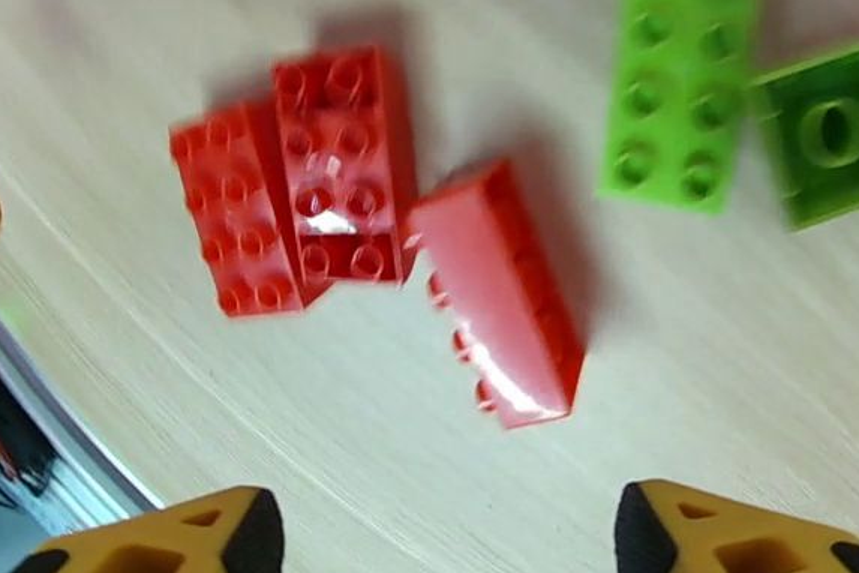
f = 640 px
**Ignoring left-right and up-down, how far ahead of the fingers along the gripper's axis is the light green eight-stud brick located at (682, 71)?
A. 40 millimetres
B. 72 millimetres
C. 129 millimetres**
B. 72 millimetres

**left or right to line up w/ the light green eight-stud brick located at (682, 71)?
A. right
B. left**
A. right

**Robot self-check: advance 26 millimetres in gripper direction; still short of the darker green square brick located at (855, 129)?
A. Yes
B. No**
A. Yes

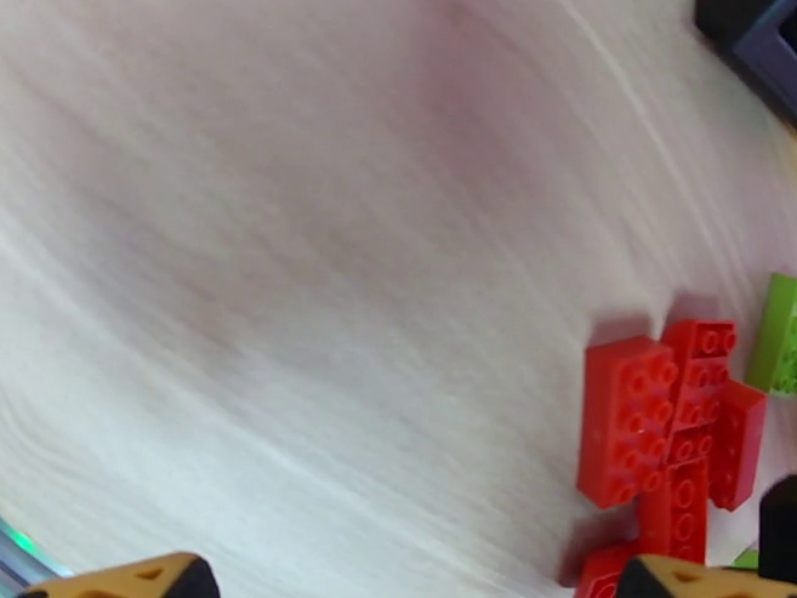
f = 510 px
**Ignoring left-right and up-down, how far ahead of the fingers along the gripper's axis is the red legos located at (666, 434)?
A. 179 millimetres
B. 91 millimetres
C. 700 millimetres
D. 354 millimetres**
B. 91 millimetres

**left or right to line up w/ the red legos located at (666, 434)?
A. right
B. left**
A. right

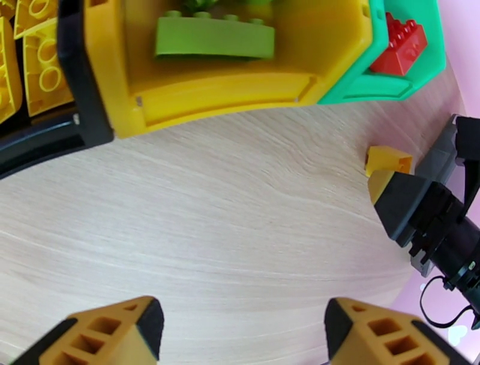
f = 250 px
**Ignoring left-right and up-down, how far ahead of the fingers along the gripper's axis is the red lego located at (399, 41)?
A. 97 millimetres
B. 65 millimetres**
A. 97 millimetres

**left or right to line up w/ the black bin located at (84, 90)?
A. left
B. right**
A. left

